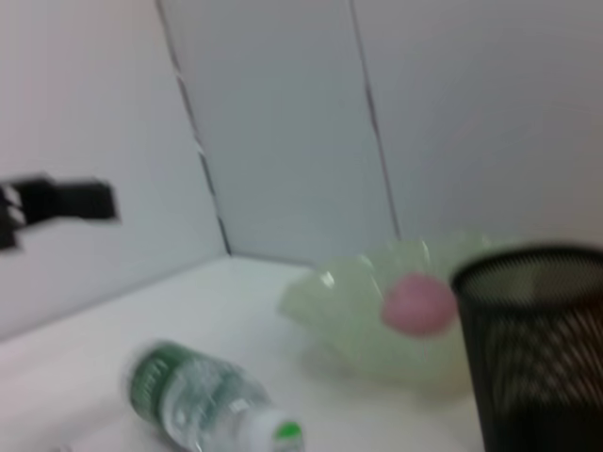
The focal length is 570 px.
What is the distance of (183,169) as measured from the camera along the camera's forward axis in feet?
2.951

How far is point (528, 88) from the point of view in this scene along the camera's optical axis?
1.479ft

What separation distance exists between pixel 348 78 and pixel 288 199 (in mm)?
212

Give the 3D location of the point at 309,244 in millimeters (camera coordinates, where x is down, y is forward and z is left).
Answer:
(23, 758, -2)

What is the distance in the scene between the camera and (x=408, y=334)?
0.454 metres

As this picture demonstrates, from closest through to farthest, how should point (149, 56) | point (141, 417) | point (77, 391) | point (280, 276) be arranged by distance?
1. point (141, 417)
2. point (77, 391)
3. point (280, 276)
4. point (149, 56)

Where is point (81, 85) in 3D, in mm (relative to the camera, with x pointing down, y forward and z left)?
(-199, 805, 316)

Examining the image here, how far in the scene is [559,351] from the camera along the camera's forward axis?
10.20 inches

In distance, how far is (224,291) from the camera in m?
0.747

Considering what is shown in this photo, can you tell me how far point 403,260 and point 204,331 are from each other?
8.98 inches

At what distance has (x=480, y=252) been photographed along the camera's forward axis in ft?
1.700

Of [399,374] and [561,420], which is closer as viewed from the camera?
[561,420]

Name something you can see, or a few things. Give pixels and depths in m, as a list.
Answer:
- bottle (203, 400): 0.357 m

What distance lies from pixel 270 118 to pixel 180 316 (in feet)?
0.895

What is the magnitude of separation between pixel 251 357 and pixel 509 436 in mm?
287

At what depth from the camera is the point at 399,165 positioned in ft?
1.915

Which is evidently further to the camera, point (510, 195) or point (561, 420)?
point (510, 195)

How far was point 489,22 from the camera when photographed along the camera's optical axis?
0.457 meters
